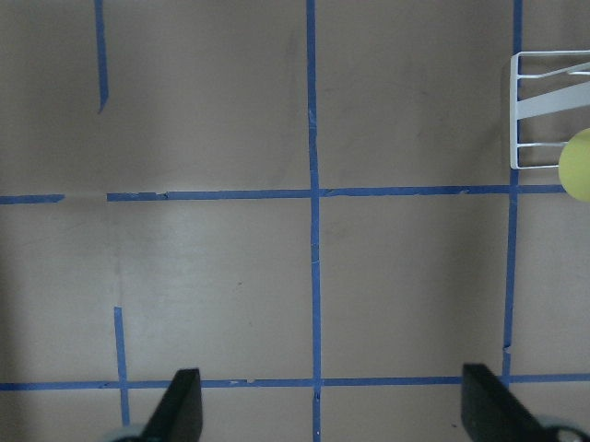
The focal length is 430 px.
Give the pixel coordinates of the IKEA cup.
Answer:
(580,167)

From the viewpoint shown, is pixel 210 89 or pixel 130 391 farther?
pixel 130 391

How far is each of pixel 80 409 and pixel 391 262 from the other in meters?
0.44

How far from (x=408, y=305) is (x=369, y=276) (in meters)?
0.06

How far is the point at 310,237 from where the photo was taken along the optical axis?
0.52m

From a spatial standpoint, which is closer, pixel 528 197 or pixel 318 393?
pixel 528 197

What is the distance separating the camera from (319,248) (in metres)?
0.52

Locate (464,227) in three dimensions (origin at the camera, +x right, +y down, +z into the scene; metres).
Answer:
(0.201, 0.008, 0.516)

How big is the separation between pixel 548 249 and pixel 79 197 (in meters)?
0.57

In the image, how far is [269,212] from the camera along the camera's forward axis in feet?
1.69

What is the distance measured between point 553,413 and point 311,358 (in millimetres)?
319

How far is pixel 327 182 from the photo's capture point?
0.51m

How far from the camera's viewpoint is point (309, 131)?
504mm

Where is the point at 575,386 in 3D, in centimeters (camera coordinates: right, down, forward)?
(35.3, 21.0, 53.9)

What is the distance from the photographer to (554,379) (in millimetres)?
539

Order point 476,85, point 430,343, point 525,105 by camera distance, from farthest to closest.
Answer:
point 430,343 → point 476,85 → point 525,105

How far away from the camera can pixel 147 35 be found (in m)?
0.49

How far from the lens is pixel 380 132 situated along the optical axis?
0.50 metres
